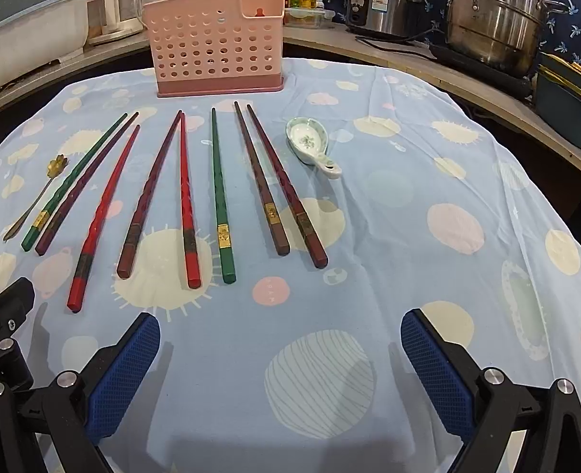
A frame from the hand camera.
[request] Who's farther from the camera here, the pink perforated holder at pixel (216, 45) or the white ceramic spoon at pixel (314, 148)?
[reply] pink perforated holder
[request] Depth-wise, which is further back, the rice cooker at pixel (385, 7) or the blue spotted tablecloth at pixel (424, 179)?
[reply] rice cooker
[request] Looking at this photo, is pixel (401, 451) or the gold spoon at pixel (36, 199) farther from where the picture was taken?
[reply] gold spoon at pixel (36, 199)
[request] Now determine: pixel (51, 195) or pixel (494, 116), which is farther from the camera?
[reply] pixel (494, 116)
[request] How far from the camera would you say pixel (300, 438) is, in centimetres? A rough figure will do. Leave out the unit.
[reply] 10
[request] Is pixel (363, 456) nearer than 20 cm to the camera or not? Answer yes or no.
[reply] yes
